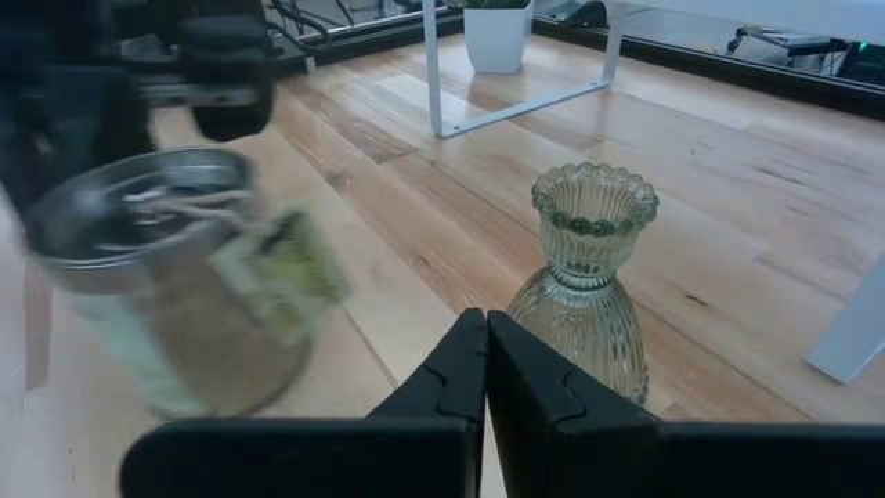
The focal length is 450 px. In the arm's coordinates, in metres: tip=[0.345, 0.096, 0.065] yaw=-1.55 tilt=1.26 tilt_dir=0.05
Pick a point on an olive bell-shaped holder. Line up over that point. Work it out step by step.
Olive bell-shaped holder: at (585, 270)
Where the gripper would land: (496, 485)
Error right in the picture ~ 0.033 m
Error up in the picture ~ 0.034 m
Picture right, in the arm's axes = (cos(yaw), sin(yaw)) = (cos(-1.55), sin(-1.55)) = (0.021, -1.000)
Picture up, in the arm's axes = (-sin(yaw), cos(yaw)) = (1.000, 0.021)
Move = error right * picture right + error up * picture up = 0.033 * (0.021, -1.000) + 0.034 * (1.000, 0.021) = (0.035, -0.032) m
Goal = tip + move = (0.345, 0.096) + (0.035, -0.032) = (0.380, 0.064) m
Length of the move = sqrt(0.035**2 + (-0.032)**2) = 0.047 m
Lined up before the move (within 0.02 m)? 0.047 >= 0.02, so no
